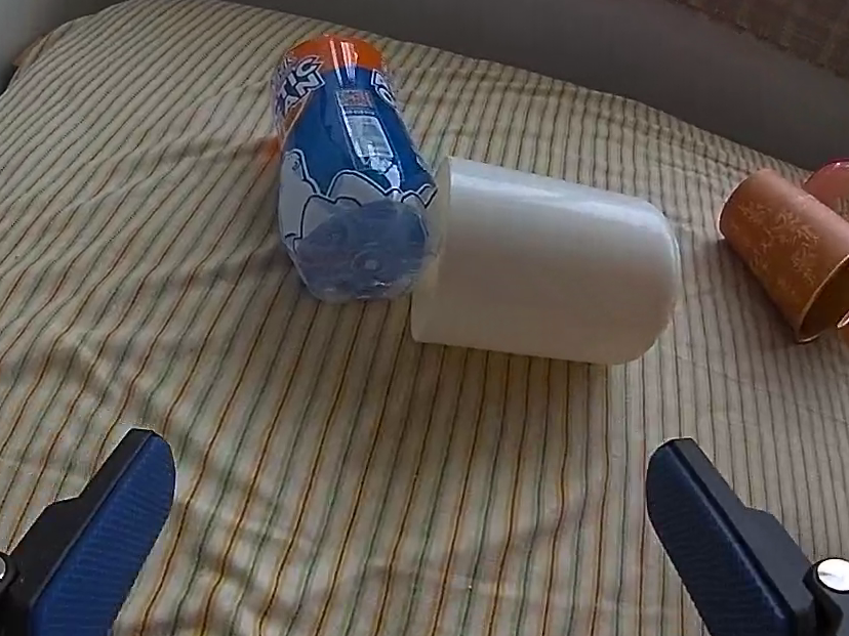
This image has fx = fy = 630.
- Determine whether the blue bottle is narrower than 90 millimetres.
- Yes
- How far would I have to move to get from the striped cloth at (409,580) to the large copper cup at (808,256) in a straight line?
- 245 millimetres
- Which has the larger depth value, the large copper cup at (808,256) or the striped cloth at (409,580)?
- The large copper cup
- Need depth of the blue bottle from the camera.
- 223 millimetres
